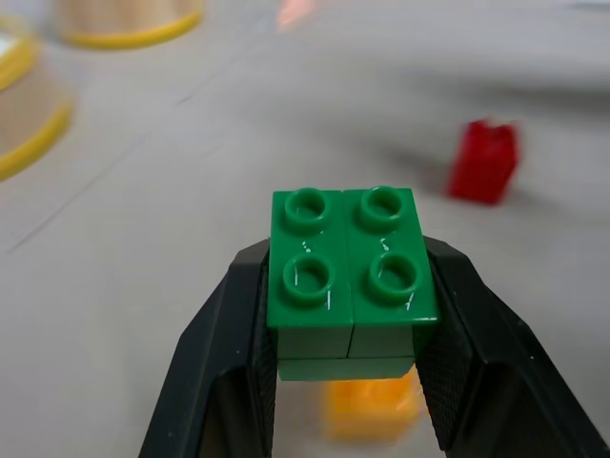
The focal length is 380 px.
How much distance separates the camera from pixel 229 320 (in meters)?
0.063

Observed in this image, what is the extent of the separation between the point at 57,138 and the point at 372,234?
0.993ft

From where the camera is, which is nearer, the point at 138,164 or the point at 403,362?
the point at 403,362

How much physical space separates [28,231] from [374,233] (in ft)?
0.777

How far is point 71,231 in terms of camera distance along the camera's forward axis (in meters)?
0.227

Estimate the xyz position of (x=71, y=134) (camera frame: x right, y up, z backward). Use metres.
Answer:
(-0.183, 0.076, -0.291)

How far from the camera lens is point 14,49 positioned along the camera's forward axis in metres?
0.251

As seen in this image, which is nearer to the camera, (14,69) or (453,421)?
(453,421)

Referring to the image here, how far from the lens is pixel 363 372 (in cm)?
8.6

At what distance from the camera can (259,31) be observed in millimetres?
410

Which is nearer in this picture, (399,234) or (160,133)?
(399,234)

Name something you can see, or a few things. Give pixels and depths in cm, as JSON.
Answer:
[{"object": "red cube", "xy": [485, 159], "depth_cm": 20.9}, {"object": "yellow-orange cube", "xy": [374, 409], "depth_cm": 11.4}]

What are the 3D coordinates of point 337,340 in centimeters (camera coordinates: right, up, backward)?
(0.6, -2.1, -7.2)

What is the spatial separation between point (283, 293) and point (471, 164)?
180 mm

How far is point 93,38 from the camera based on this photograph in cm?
37.0

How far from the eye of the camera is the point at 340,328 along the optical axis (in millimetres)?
68

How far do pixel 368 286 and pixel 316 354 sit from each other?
0.018m

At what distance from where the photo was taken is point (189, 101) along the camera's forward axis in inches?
12.51
